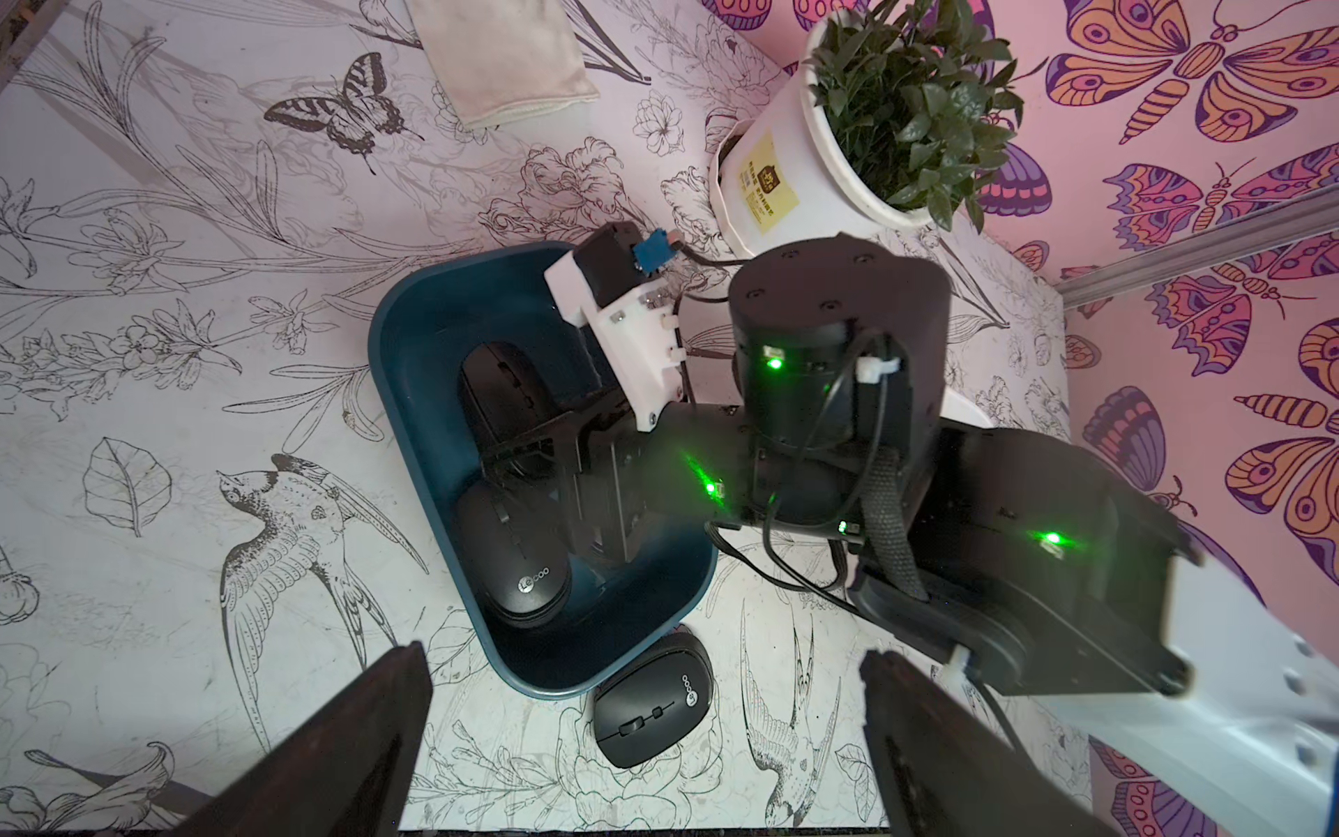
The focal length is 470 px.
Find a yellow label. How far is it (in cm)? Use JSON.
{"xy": [769, 196], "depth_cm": 40.1}
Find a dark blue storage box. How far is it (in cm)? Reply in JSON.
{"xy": [462, 303], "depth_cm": 32.3}
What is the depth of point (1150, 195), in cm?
63.5
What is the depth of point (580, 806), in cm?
31.6
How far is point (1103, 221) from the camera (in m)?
0.69
